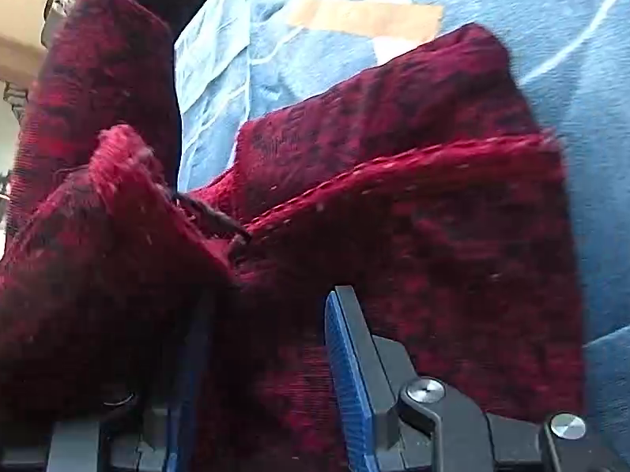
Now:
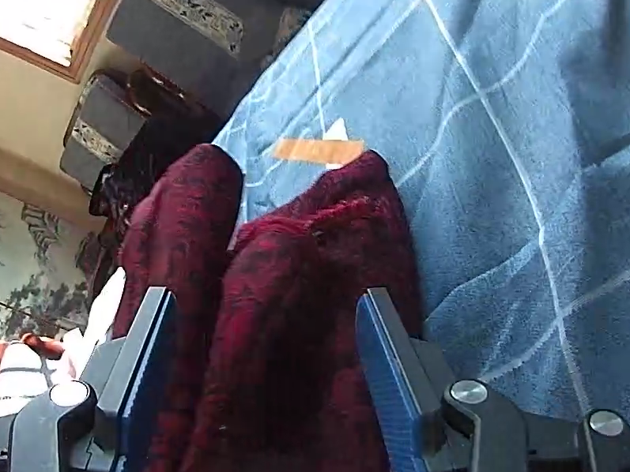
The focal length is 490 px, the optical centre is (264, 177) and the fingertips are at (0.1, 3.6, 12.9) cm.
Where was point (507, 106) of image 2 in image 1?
out of view
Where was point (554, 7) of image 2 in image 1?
out of view
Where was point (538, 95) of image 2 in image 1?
out of view
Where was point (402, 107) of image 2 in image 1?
out of view
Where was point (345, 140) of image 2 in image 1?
[407, 4]
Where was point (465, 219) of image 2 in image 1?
out of view
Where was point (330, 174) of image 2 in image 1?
[409, 64]
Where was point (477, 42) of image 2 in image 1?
out of view
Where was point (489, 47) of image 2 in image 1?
out of view
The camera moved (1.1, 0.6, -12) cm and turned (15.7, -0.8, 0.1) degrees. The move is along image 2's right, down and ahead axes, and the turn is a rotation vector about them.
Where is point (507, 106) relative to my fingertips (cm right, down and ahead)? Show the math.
Same point in image 1: out of view, so can't triangulate
Depth ≈ 20.5 cm
Right of the camera ≈ 11.2 cm
Down from the camera ≈ -3.3 cm
From the fingertips = (right, down, depth) - fingertips = (11.2, -3.3, 20.5) - (0.1, 3.6, 12.9) = (11.1, -6.9, 7.6) cm
Between the fingers? no
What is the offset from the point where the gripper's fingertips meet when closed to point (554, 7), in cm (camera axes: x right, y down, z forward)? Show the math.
Same point in image 1: out of view, so can't triangulate
Depth ≈ 19.4 cm
Right of the camera ≈ 13.9 cm
Down from the camera ≈ -8.2 cm
From the fingertips = (right, down, depth) - fingertips = (13.9, -8.2, 19.4) - (0.1, 3.6, 12.9) = (13.8, -11.8, 6.5) cm
Between the fingers? no
